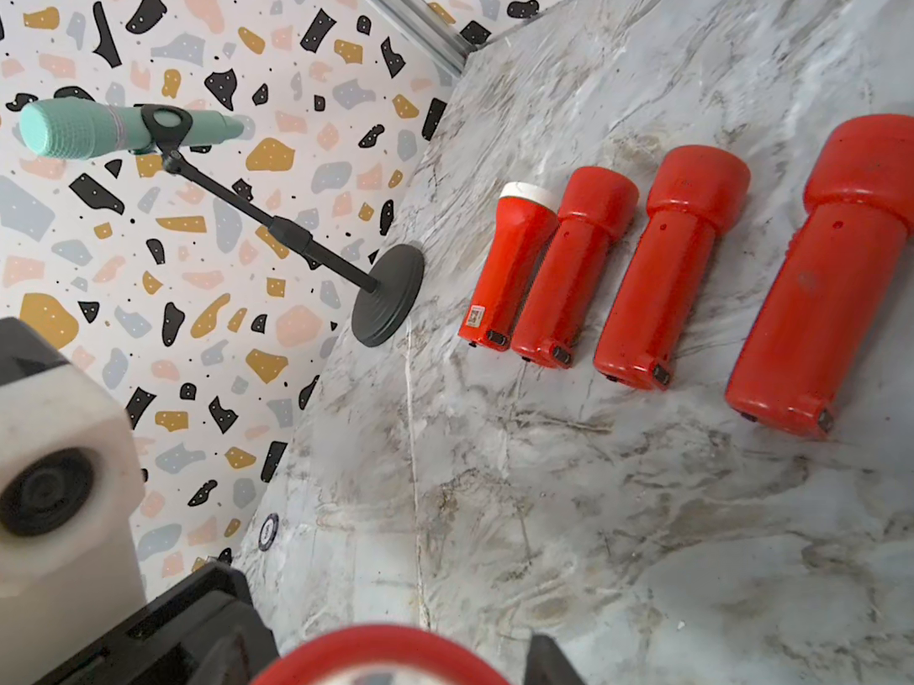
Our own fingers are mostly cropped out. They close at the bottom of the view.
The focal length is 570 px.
Query: Break down the path from the hand to the red flashlight at (887, 164) into its three gripper-frame parts. Measure in cm. Round it.
Result: Right 19 centimeters, up 5 centimeters, forward 16 centimeters
